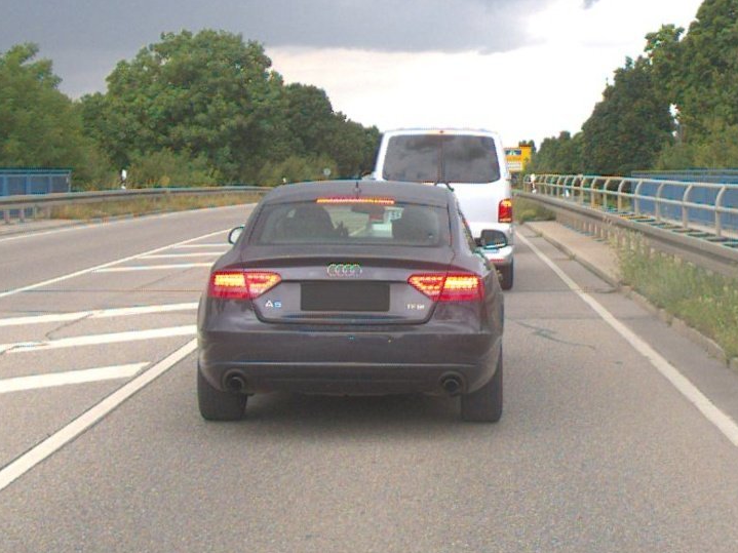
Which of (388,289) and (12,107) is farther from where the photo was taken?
(12,107)

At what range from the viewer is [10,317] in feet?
55.0

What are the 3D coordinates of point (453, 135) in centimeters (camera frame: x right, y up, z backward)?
(103, 165, -2033)

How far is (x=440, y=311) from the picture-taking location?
915 cm

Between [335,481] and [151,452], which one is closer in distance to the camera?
[335,481]

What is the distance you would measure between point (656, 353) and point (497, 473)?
218 inches

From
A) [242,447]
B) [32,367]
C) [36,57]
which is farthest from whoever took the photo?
[36,57]

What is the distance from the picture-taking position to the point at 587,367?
496 inches

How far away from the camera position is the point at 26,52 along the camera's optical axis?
168 ft

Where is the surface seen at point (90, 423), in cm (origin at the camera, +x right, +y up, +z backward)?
(-163, -82, -1000)

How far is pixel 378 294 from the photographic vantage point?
927 cm

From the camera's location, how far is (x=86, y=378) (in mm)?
12044

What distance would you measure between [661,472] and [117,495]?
2655 mm

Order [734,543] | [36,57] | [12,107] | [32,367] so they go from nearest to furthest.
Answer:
1. [734,543]
2. [32,367]
3. [12,107]
4. [36,57]

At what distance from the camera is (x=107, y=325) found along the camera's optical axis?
15.9 metres

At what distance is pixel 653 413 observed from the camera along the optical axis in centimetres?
1027

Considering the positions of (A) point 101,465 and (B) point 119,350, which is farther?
(B) point 119,350

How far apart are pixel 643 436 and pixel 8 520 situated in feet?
12.3

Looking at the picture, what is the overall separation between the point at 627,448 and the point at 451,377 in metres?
1.05

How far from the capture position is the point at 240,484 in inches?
317

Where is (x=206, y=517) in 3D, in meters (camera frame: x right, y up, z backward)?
(-0.70, -0.99, -7.35)

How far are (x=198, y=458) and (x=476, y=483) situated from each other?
1.68 metres

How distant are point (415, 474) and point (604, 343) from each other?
21.0 feet
